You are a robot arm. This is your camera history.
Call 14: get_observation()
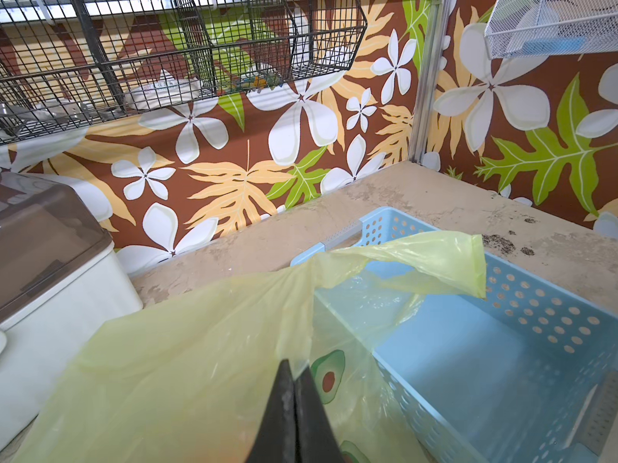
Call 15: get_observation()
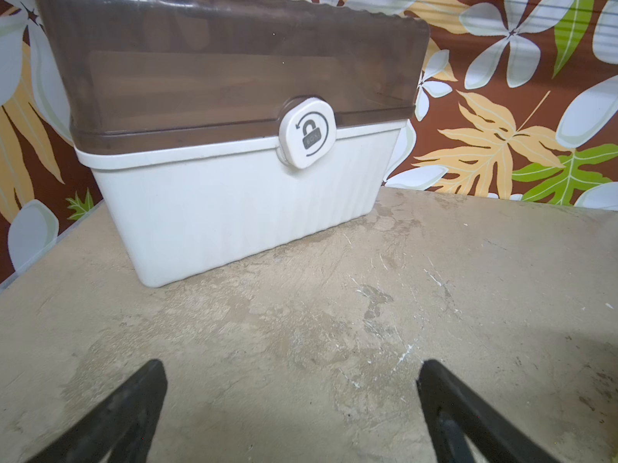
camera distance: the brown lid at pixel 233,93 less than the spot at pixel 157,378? Nope
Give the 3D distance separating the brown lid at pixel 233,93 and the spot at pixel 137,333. 0.196 meters
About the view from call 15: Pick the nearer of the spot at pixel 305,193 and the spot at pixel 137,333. The spot at pixel 137,333
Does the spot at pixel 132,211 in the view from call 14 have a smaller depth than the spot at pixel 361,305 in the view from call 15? Nope
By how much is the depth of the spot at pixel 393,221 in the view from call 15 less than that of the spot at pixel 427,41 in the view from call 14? 0.269 meters
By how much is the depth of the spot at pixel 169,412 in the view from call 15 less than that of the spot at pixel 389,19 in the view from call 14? 0.410 meters
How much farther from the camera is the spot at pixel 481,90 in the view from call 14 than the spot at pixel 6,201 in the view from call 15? 0.370 meters
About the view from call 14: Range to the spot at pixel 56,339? 0.292 meters
